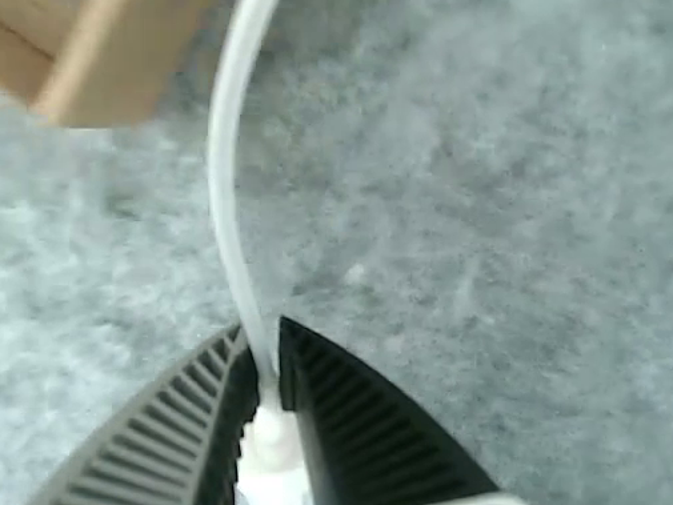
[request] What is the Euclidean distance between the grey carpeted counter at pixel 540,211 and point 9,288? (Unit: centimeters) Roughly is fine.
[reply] 16 centimeters
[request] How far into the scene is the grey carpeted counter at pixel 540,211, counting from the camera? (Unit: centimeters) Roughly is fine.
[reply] 17 centimeters
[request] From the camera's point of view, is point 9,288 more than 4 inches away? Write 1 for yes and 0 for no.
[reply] 1
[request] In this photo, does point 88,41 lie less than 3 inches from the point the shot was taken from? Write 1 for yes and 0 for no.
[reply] 0
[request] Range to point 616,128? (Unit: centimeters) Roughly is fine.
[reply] 16 centimeters
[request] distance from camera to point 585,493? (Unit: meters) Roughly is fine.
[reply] 0.19 meters
